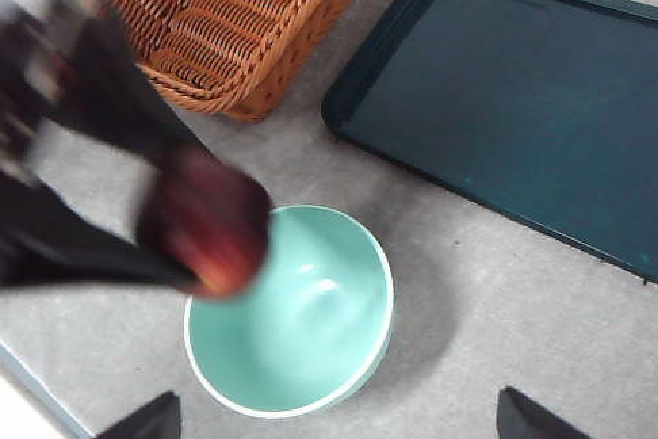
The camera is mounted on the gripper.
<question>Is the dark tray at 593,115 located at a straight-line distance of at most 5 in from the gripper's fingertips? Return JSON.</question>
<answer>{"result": false}</answer>
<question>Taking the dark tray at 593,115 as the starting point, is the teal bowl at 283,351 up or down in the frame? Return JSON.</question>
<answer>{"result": "down"}</answer>
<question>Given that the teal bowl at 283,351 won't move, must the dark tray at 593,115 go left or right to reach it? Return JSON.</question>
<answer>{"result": "left"}</answer>
